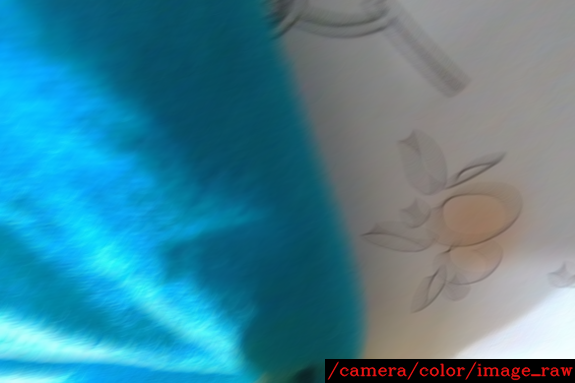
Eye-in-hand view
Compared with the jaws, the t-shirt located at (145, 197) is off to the left.
